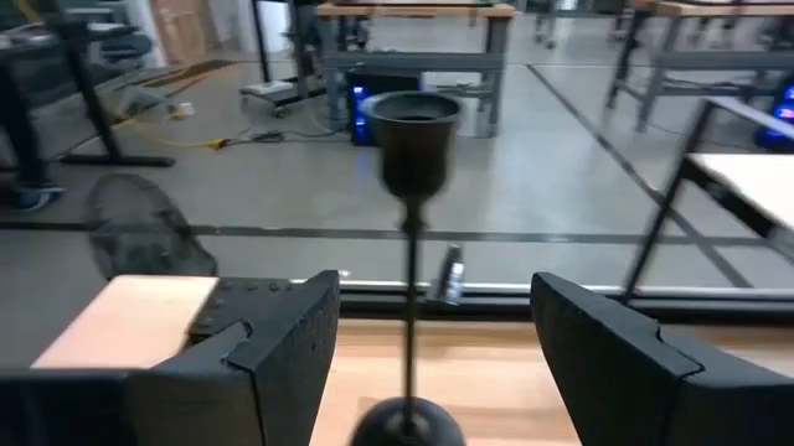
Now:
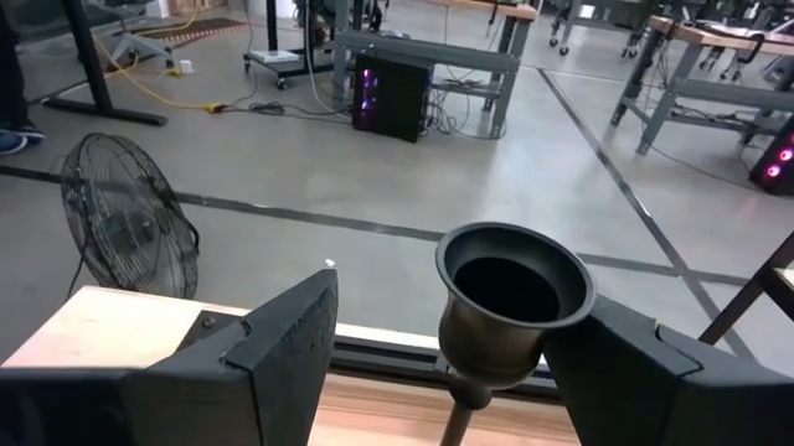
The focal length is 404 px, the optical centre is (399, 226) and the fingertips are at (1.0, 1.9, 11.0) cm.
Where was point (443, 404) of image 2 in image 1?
[448, 331]
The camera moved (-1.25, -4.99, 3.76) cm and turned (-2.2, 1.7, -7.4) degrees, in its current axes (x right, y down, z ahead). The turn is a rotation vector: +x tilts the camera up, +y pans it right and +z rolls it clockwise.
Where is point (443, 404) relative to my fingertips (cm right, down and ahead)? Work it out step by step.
In image 1: (448, 331)
Lens distortion: small
Without the rotation = (448, 331) rotated by (2.2, -1.7, 7.4) degrees = (423, 319)
Parallax in y = 319 − 404 = -85 px
Pixels from centre = 319 − 226 = 93 px
Depth = (focal length × move down − pixels from centre × move ahead) / parallax = (404 × (-4.99) − 93 × 3.76) / (-85) = (-2015.96 − 349.68) / (-85) = -2365.64 / (-85) = 27.8 cm
Right of the camera = (x − centre x) × depth / focal length = (443 − 399) × 27.8 / 404 = 3.0 cm
Down from the camera = (y − centre y) × depth / focal length = (404 − 226) × 27.8 / 404 = 12.2 cm
From the fingertips = (right, down, depth) − fingertips = (3.0, 12.2, 27.8) − (1.0, 1.9, 11.0) = (2.0, 10.3, 16.8) cm
Would the fingertips close on that exact spot? no
